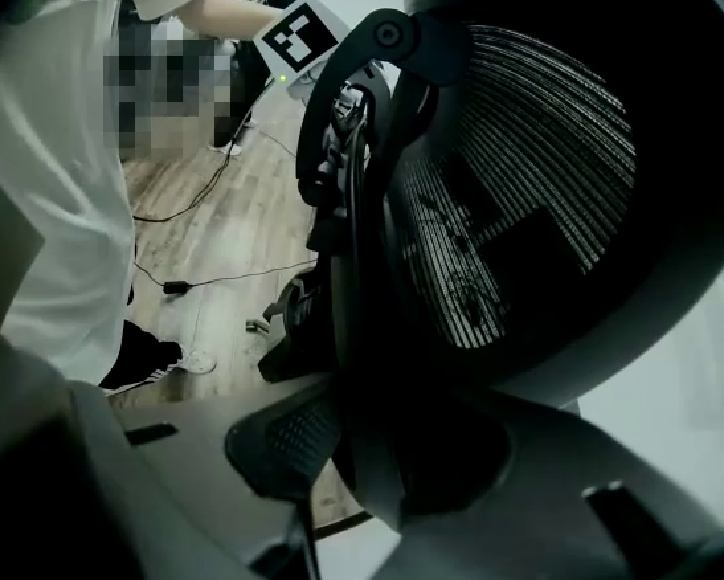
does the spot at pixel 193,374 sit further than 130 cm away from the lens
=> no
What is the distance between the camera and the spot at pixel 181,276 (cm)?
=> 79.6 cm
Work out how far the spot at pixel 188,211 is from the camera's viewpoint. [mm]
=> 907 mm
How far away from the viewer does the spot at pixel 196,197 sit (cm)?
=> 96.0 cm
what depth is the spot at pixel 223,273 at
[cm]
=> 93.1 cm
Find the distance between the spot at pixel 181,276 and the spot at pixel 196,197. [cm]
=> 54.1 cm
